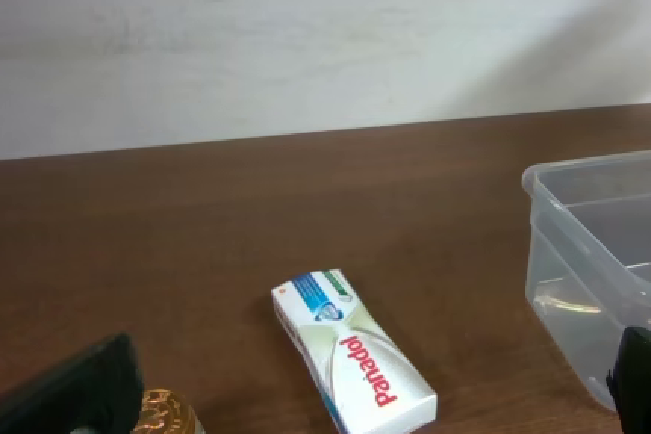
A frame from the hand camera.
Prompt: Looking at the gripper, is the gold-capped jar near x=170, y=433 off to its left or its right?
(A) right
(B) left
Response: B

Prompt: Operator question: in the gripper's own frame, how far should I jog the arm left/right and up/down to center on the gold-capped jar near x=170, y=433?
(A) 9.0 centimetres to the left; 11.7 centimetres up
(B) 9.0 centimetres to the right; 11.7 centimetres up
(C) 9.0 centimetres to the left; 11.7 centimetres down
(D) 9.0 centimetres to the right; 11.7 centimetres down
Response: C

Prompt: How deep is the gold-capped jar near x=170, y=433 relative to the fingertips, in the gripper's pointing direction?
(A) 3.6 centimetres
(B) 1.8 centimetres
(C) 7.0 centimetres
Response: C

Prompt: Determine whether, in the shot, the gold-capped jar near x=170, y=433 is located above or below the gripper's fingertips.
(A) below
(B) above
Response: A

